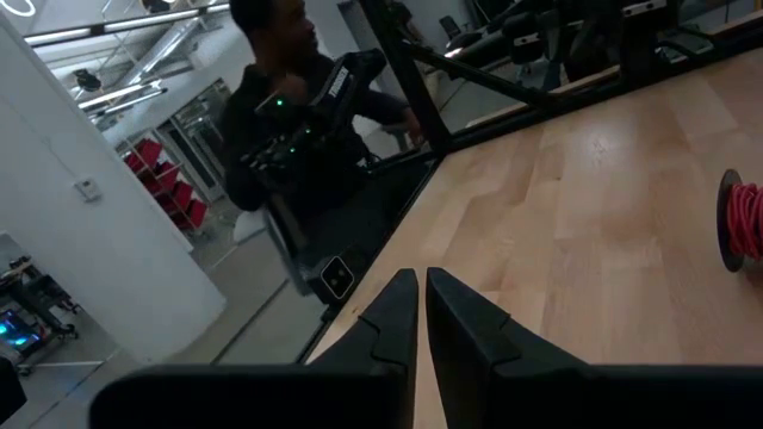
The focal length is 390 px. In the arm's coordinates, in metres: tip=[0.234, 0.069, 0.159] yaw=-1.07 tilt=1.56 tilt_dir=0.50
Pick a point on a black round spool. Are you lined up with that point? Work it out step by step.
Black round spool: at (732, 260)
Going straight down, the gripper lands: below the picture
Offset right in the picture: about 0.171 m
Offset up in the picture: about 0.133 m
Picture right, in the arm's axes = (cos(yaw), sin(yaw)) = (cos(-1.07), sin(-1.07)) = (0.480, -0.877)
Picture up, in the arm's axes = (-sin(yaw), cos(yaw)) = (0.877, 0.480)
Move = offset right * picture right + offset up * picture up = 0.171 * (0.480, -0.877) + 0.133 * (0.877, 0.480) = (0.199, -0.086) m
Target = tip + move = (0.234, 0.069) + (0.199, -0.086) = (0.433, -0.017) m
Distance to move = sqrt(0.199^2 + (-0.086)^2) = 0.217 m
Lined up (within 0.02 m)? 0.217 >= 0.02, so no
